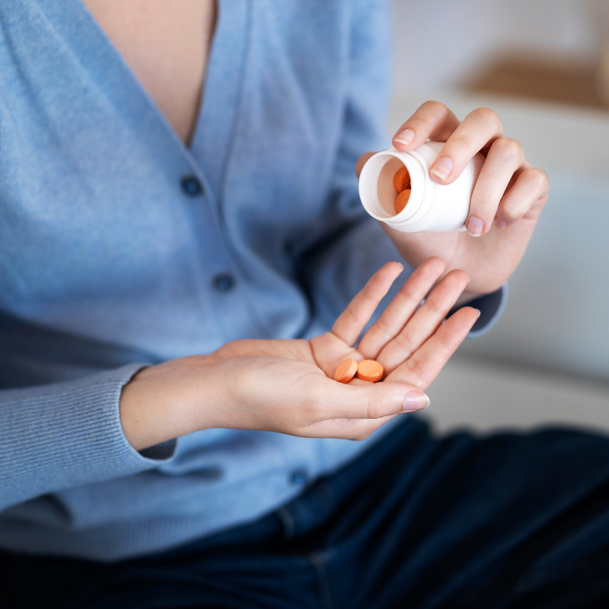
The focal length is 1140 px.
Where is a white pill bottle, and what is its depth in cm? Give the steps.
Location: (424, 191)
Opposite edges: (358, 182), (470, 199)
Apparent size = sqrt((470 - 358)**2 + (199 - 182)**2) = 113 px
Real size ~ 6.5 cm
Depth = focal length * real size / apparent size = 1140 * 6.5 / 113 = 65.6 cm
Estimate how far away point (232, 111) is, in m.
0.789
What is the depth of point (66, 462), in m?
0.683
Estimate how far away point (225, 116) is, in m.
0.787
